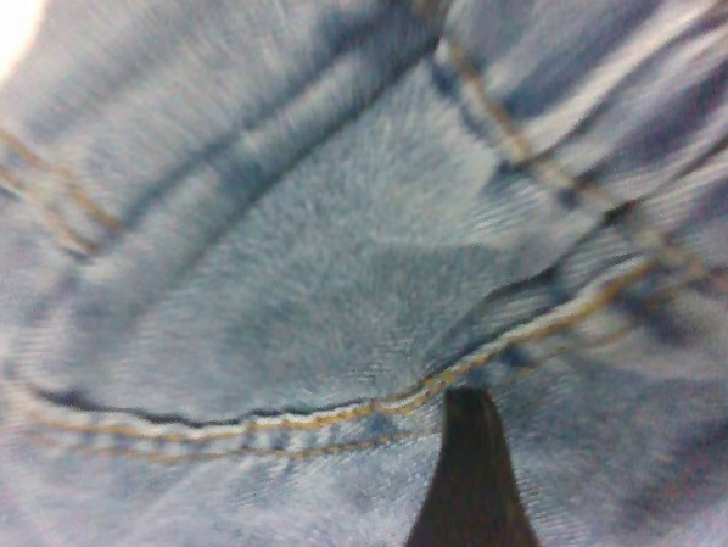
Input: Measure the point at (357,372) to the point at (497,517), straight line. (in cm) A rough figure will do.
Output: They're about 5 centimetres apart.
Input: What's the depth of the point at (460,481) in this frame? (in cm) A rough figure will do.
Output: Roughly 10 centimetres from the viewpoint.
Input: Can you tell how far the point at (498,314) is from the camera? (in cm) A rough figure will do.
Output: The camera is 13 centimetres from the point at (498,314).
Input: How far from the point at (384,378) is the point at (462,523)? (in cm) A rough figure will do.
Output: Roughly 5 centimetres in a straight line.
